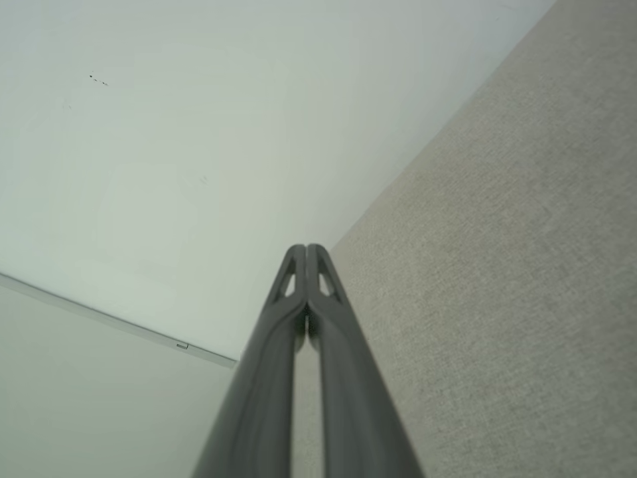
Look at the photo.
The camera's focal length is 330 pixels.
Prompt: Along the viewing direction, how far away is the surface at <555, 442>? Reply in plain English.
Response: 0.155 metres or so.

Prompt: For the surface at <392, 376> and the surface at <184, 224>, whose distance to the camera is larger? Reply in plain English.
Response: That would be the surface at <184, 224>.

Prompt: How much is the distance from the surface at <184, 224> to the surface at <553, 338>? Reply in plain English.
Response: I'd say 0.739 metres.

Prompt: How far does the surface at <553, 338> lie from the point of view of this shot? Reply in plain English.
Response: That's 0.175 metres.

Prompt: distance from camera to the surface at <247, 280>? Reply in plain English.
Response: Its depth is about 0.868 metres.

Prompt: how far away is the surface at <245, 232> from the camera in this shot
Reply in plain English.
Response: 0.764 metres.

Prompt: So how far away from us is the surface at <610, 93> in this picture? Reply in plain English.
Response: Close to 0.207 metres.

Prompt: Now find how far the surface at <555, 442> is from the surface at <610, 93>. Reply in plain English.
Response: Looks like 0.211 metres.

